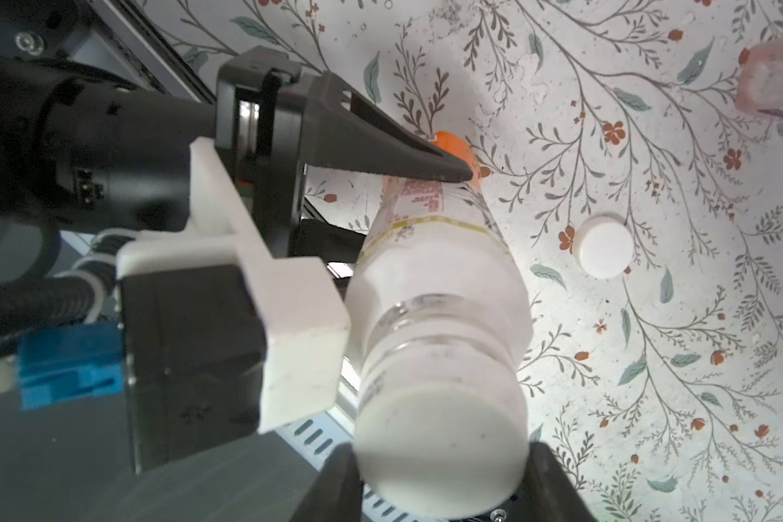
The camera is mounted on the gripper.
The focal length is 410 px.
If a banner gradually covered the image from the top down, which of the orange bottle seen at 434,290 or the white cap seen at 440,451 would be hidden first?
The orange bottle
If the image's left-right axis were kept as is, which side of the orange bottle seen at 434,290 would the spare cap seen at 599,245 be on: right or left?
Right
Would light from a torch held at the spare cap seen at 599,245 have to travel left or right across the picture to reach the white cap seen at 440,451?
Left
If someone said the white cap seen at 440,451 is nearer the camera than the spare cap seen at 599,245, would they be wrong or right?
Right
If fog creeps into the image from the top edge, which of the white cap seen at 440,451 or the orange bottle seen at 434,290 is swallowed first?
The orange bottle
